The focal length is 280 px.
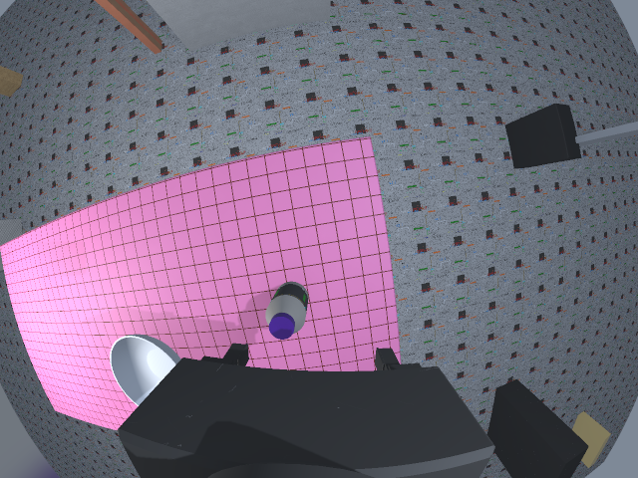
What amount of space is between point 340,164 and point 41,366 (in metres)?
1.019

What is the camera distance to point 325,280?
0.425 metres

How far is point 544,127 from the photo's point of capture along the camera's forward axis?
0.922 m

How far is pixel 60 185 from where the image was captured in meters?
1.285

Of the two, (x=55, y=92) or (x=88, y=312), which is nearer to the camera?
(x=88, y=312)

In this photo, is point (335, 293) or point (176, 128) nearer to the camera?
point (335, 293)

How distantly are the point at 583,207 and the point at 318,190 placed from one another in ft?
6.637

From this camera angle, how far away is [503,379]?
138.4 centimetres

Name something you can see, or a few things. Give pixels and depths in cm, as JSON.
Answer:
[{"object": "bottle", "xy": [287, 310], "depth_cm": 32.6}, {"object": "bowl", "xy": [141, 364], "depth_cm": 43.8}]

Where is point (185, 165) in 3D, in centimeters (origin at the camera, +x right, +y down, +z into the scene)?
(-68.7, -37.8, 127.4)

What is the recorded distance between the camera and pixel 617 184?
1.240 metres

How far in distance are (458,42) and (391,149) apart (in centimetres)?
86.7

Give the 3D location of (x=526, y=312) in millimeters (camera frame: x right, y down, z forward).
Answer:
(1299, 458, 1336)

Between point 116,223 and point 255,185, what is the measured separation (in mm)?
289

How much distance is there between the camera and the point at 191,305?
43.2cm

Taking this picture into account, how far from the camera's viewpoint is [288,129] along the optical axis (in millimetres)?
1255

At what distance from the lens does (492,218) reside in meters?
1.285

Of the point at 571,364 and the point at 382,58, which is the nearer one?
the point at 382,58
